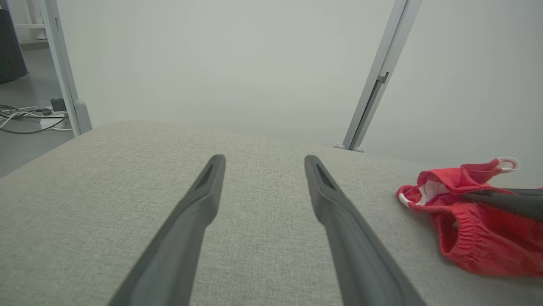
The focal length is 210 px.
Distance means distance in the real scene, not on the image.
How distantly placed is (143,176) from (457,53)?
2.720ft

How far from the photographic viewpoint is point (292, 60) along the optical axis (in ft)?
2.063

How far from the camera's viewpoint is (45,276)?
0.155 m

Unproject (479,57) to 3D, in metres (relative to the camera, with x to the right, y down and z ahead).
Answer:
(0.609, -0.261, 0.575)

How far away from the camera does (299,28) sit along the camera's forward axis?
1.931 feet

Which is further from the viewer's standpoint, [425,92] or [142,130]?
[425,92]

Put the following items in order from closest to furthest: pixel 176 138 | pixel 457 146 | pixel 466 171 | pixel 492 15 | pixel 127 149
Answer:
1. pixel 466 171
2. pixel 127 149
3. pixel 176 138
4. pixel 492 15
5. pixel 457 146

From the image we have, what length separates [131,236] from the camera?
19.6cm

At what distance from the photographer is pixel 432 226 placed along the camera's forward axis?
25.8 cm

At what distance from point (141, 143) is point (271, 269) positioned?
29.4 cm

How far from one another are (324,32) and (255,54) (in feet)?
0.687

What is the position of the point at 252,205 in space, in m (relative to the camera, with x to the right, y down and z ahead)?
(-0.021, 0.071, 0.250)

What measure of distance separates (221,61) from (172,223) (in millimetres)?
663

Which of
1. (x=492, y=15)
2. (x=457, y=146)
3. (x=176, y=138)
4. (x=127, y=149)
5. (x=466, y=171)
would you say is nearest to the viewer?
(x=466, y=171)

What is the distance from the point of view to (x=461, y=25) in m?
0.544

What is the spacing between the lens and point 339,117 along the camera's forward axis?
700mm

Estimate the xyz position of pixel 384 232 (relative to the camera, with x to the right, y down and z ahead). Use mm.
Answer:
(133, 99, 240)

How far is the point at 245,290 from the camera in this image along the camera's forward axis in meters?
0.170

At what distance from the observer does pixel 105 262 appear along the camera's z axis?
0.173 meters

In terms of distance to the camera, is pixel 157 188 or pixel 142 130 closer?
pixel 157 188

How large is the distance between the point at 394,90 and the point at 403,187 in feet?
1.562

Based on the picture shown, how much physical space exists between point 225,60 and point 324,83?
1.044 ft

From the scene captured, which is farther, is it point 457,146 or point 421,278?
point 457,146
